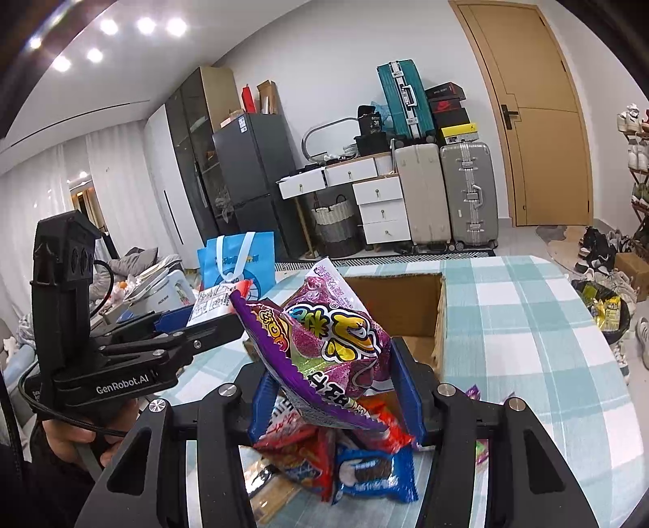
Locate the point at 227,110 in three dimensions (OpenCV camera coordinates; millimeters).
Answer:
(-1136, -1784, 1963)

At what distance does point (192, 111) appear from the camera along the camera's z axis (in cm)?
187.1

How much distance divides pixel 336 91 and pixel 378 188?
109.4cm

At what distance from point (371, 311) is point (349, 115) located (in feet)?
7.04

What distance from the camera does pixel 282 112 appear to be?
6.711 feet

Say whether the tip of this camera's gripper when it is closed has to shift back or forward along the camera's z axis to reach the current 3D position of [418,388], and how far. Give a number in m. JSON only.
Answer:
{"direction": "back", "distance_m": 0.049}

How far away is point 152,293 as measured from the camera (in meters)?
0.51

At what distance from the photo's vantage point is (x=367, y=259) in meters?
1.88

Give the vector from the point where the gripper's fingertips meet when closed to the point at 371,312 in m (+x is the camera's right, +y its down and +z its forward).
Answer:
(0.048, 0.007, 0.212)

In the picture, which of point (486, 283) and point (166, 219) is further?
point (166, 219)

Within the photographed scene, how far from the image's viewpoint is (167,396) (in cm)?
33.2

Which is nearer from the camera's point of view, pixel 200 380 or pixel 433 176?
pixel 200 380

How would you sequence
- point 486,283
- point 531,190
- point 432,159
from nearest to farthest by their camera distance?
point 486,283
point 432,159
point 531,190

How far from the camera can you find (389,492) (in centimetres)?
14.5

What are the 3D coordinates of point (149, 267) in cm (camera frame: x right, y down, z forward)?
(-138.9, -10.2, 147.6)

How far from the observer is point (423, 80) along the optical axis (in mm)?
1430

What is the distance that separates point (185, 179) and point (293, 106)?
1496 mm

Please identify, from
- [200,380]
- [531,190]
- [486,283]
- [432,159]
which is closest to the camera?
[200,380]

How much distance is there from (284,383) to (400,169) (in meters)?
1.70

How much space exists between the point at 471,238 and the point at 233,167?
2.09 metres

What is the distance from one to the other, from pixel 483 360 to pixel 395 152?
1575 millimetres

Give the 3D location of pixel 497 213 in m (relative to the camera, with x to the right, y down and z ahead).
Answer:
(1.076, -0.458, 1.372)

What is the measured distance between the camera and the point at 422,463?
0.18 m

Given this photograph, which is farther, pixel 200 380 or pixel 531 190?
pixel 531 190

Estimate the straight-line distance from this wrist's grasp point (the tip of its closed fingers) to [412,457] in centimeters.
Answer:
14.3

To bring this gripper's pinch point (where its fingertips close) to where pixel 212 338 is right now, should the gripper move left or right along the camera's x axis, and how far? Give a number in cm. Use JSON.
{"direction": "left", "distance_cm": 7.9}

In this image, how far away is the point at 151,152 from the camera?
7.651ft
